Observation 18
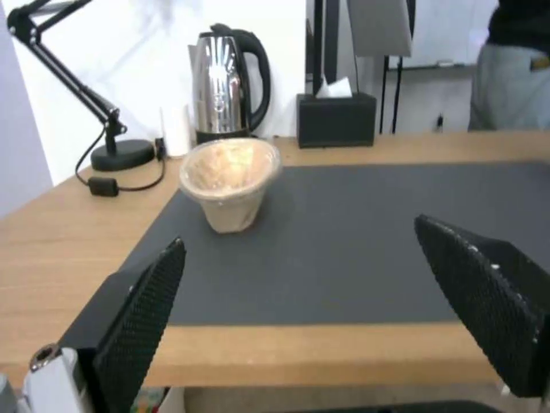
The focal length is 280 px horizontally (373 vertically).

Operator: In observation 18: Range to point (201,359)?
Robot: about 0.228 m
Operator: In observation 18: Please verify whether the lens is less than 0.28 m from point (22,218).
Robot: no
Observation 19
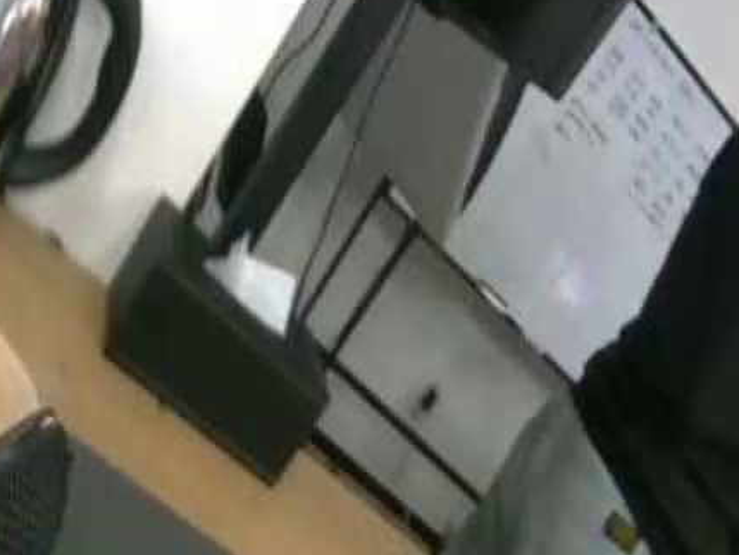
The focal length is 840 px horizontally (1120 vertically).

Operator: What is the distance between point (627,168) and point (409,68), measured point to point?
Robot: about 1.484 m
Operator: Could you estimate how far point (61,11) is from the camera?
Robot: about 0.650 m
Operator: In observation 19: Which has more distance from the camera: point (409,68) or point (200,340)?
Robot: point (409,68)
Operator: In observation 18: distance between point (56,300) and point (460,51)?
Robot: about 3.074 m
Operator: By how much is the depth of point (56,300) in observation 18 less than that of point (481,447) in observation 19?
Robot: 3.090 m
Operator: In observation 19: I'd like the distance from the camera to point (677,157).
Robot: about 3.123 m
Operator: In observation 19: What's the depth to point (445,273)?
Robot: about 3.184 m
